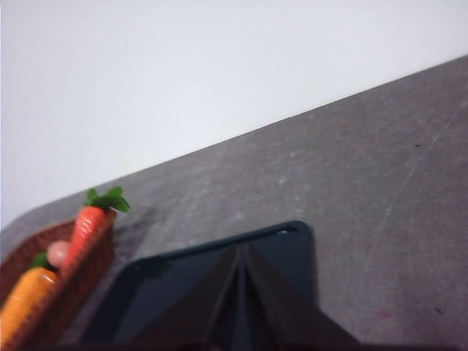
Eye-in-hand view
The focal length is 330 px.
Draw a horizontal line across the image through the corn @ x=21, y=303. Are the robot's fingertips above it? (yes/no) Yes.
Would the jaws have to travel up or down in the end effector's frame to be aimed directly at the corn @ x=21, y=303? You'd move down.
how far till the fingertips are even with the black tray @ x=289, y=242 The black tray @ x=289, y=242 is 209mm ahead.
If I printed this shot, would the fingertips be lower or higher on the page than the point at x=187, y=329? In the shot, the fingertips appear higher than the point at x=187, y=329.
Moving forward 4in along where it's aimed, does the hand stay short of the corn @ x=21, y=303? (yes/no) yes
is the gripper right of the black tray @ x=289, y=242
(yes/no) no
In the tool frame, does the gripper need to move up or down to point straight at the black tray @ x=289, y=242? Move down.
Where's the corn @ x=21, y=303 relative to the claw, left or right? It's left for the corn @ x=21, y=303.
